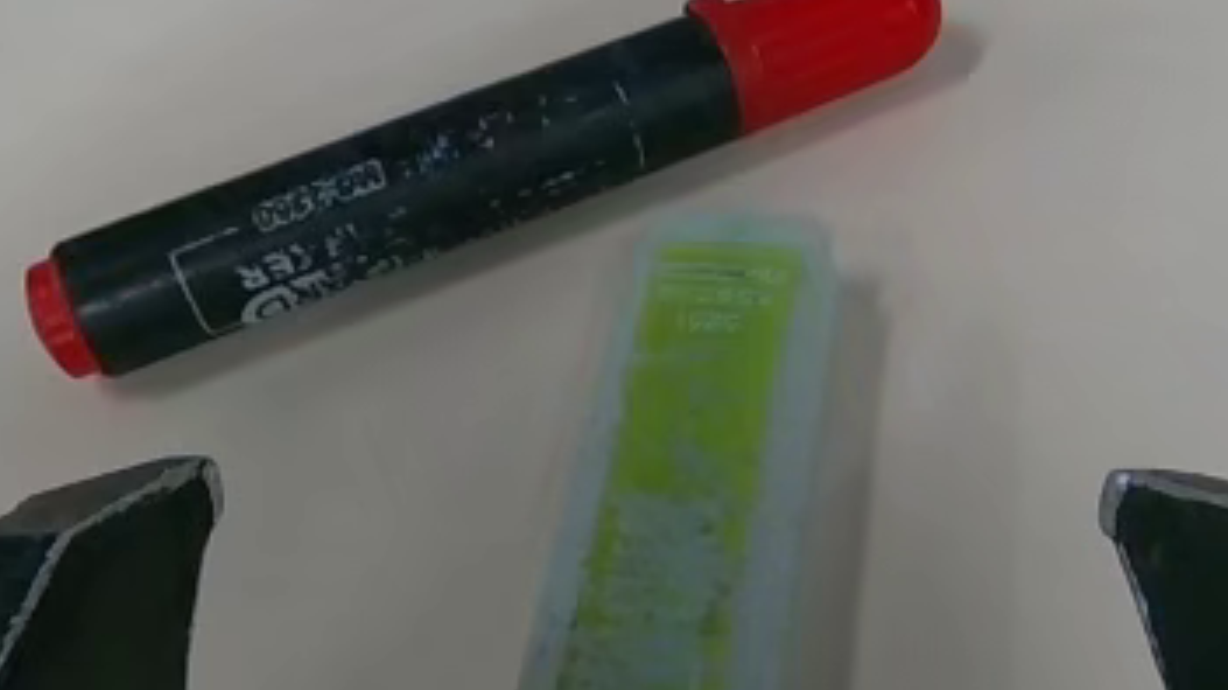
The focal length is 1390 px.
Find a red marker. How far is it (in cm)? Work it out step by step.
Pixel: (169, 281)
Opposite edges: (461, 95), (511, 226)
Apparent span = sqrt((511 - 461)^2 + (226 - 95)^2) = 140 px
Real span ≈ 1.9 cm
Distance = focal length * real span / apparent span = 1390 * 1.9 / 140 = 18.9 cm
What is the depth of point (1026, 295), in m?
0.170
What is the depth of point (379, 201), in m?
0.178
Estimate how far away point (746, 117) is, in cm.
18.8
